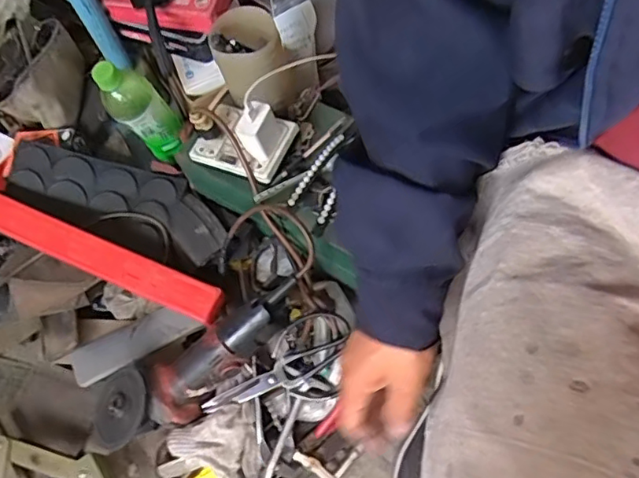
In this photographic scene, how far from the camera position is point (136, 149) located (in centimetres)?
82.2

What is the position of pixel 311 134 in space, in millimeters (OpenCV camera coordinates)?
(-10, -126, 691)

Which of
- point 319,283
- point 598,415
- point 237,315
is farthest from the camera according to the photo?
point 319,283

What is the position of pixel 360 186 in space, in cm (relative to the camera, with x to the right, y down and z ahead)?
(3.1, -3.9, 43.1)

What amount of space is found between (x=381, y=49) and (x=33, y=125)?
65.9 centimetres

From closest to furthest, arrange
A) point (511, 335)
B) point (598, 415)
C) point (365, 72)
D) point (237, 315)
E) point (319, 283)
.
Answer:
point (598, 415)
point (511, 335)
point (365, 72)
point (237, 315)
point (319, 283)

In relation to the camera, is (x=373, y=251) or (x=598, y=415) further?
(x=373, y=251)

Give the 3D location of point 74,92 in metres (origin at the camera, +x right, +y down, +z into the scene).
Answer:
(-0.353, -0.211, 0.829)

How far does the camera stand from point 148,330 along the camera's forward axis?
72.9 centimetres

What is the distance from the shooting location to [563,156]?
37.6 centimetres

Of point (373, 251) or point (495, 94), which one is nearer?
point (495, 94)

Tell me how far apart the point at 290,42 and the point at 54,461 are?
1.968 feet

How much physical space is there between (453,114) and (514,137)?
0.248 ft

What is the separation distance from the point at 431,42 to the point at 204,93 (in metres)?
0.480

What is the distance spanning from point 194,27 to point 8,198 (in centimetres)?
32.6

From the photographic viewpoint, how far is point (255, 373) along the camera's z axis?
0.679 meters

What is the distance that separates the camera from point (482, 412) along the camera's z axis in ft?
1.073

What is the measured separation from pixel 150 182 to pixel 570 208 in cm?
57.4

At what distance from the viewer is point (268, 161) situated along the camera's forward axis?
653 millimetres

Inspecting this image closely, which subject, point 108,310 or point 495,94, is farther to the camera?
point 108,310

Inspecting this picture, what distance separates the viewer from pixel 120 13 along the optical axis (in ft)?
2.368

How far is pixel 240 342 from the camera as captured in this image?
0.643m

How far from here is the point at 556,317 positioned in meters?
0.323
